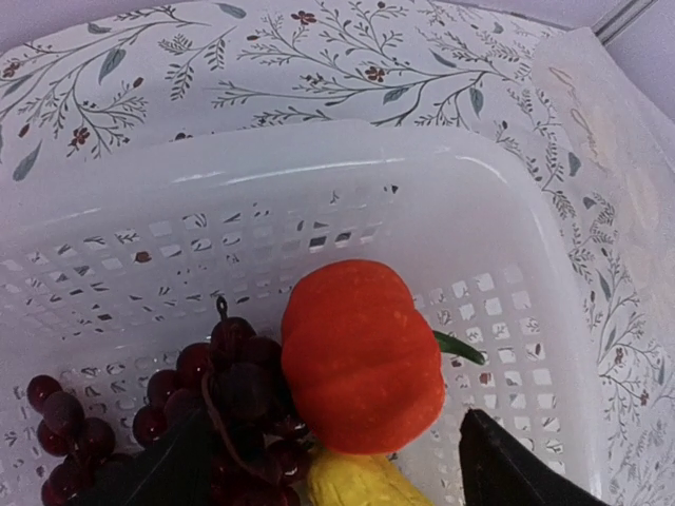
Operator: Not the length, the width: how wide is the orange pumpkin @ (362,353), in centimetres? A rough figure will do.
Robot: 5
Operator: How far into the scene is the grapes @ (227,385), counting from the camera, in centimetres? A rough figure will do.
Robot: 11
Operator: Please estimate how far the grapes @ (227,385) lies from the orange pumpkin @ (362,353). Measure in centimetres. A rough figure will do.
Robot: 4
